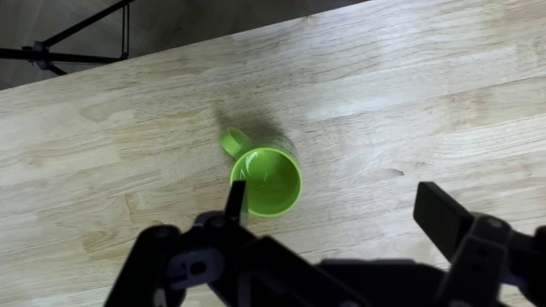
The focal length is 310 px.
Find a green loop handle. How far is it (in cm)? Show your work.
Position in the image: (236, 142)
Opposite edges: (225, 131), (246, 152)
Size in pixels = sqrt((246 - 225)^2 + (152 - 131)^2) = 30 px
True size: about 3.6 cm
Depth = focal length * true size / size in pixels = 310 * 3.6 / 30 = 37.2 cm
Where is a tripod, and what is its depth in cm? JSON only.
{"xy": [33, 53], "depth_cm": 70.1}
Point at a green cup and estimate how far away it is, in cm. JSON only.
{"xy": [266, 166], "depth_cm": 45.8}
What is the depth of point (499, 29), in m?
0.40
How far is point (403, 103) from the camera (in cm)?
42.7
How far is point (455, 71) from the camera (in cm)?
41.3
